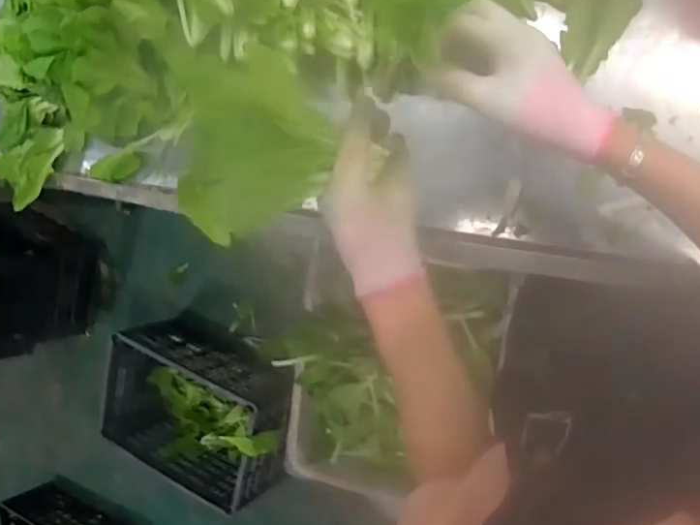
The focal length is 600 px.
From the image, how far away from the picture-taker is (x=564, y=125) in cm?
36.4

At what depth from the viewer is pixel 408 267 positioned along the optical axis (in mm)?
446

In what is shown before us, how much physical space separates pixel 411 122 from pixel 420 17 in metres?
0.27

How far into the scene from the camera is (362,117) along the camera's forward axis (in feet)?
1.44

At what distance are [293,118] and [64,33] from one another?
0.35m

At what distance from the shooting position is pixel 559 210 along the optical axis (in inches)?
20.55

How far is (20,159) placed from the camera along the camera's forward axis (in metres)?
0.72

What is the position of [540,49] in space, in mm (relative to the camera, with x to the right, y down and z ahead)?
(129, -142, 370)

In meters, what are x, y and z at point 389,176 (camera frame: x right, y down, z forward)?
(0.031, -0.066, 0.458)

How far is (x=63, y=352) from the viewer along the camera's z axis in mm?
1720

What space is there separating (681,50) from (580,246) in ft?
0.70

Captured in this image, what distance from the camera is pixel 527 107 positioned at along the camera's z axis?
14.33 inches

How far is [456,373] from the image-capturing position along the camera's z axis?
0.45 meters

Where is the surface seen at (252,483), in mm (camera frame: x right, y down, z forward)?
(-232, 525, 1334)

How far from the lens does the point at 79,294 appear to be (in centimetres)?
163.3
